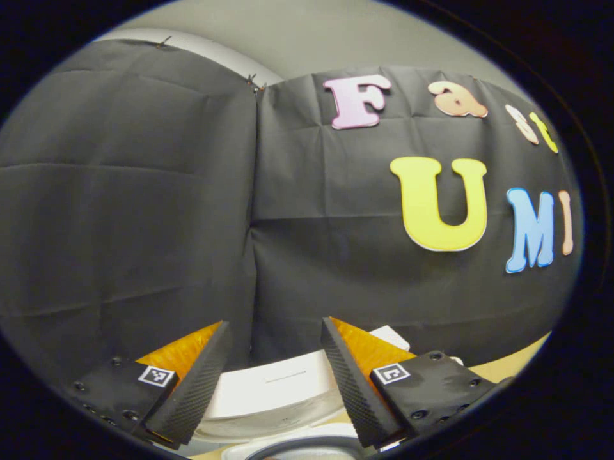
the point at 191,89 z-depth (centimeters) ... 54.6
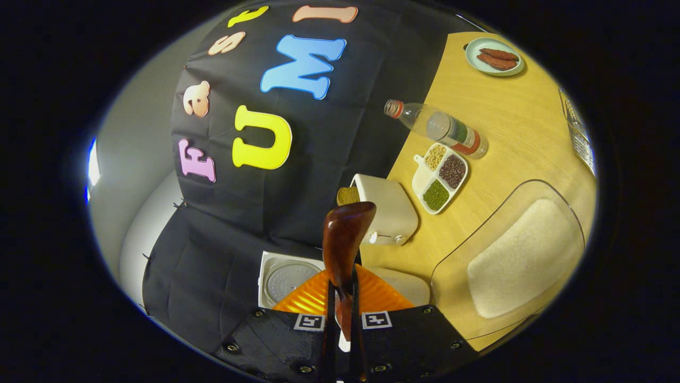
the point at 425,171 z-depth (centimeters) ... 42.5
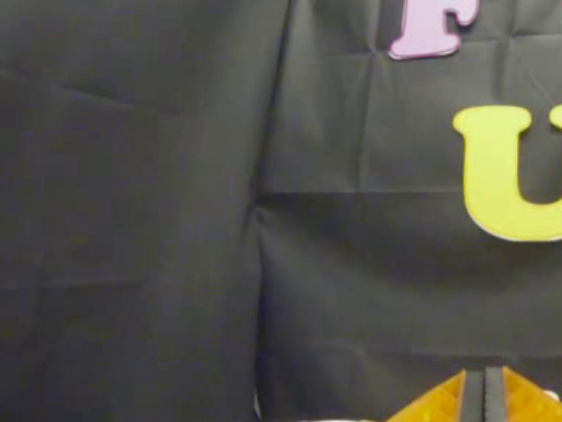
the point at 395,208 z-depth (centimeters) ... 103.7
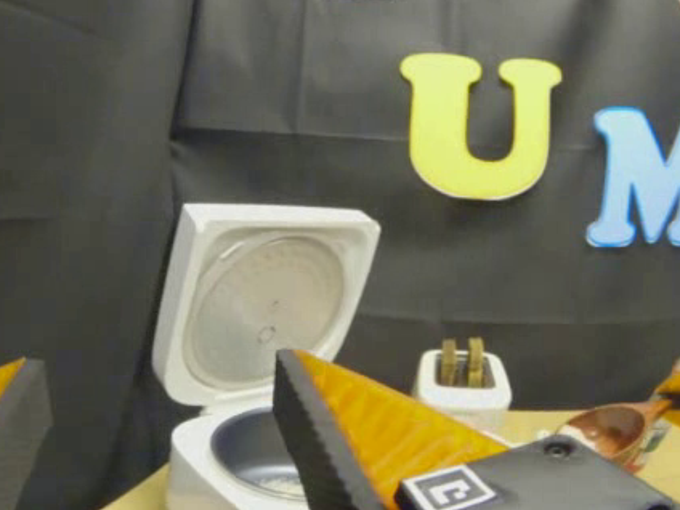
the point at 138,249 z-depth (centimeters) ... 111.1
